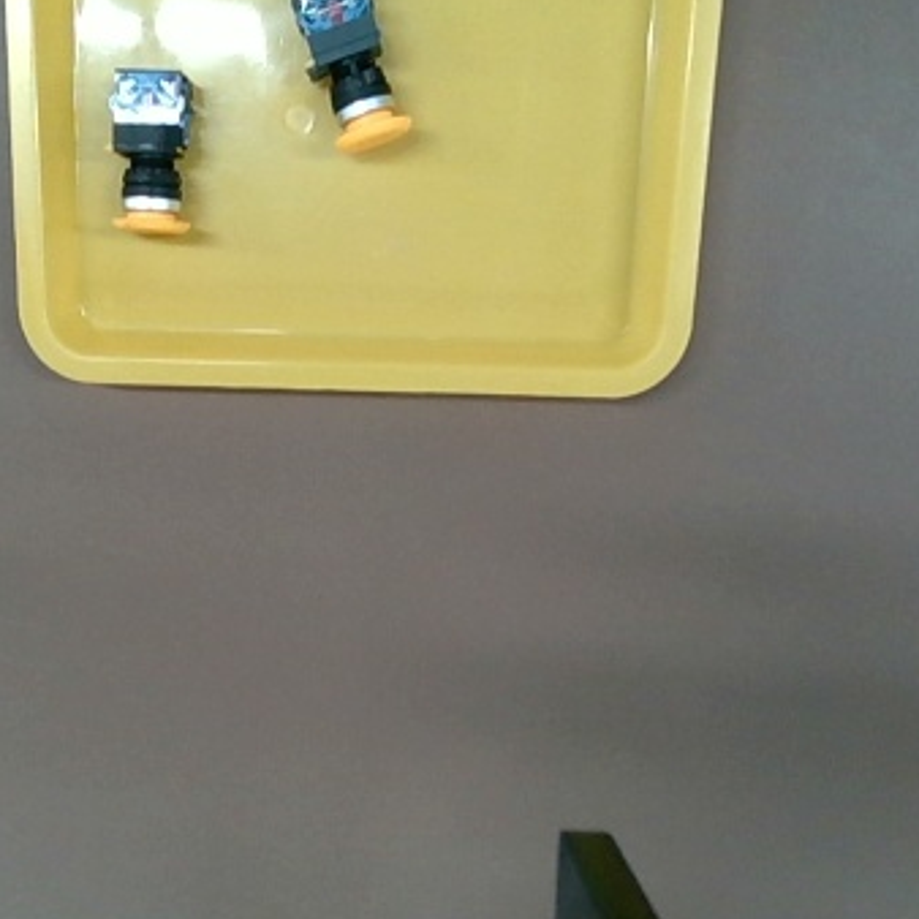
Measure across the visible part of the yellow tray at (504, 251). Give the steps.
Real span ~ 33.6 cm
Edges: (12, 106), (711, 106)
Span in the image = 711 - 12 = 699 px
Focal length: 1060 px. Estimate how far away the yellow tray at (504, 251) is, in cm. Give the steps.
Distance = focal length * real span / span in the image = 1060 * 33.6 / 699 = 51.0 cm
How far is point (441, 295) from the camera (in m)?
0.542
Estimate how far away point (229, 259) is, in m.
0.545
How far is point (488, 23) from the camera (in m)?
0.511
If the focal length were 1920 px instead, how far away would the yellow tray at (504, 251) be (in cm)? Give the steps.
Distance = focal length * real span / span in the image = 1920 * 33.6 / 699 = 92.3 cm
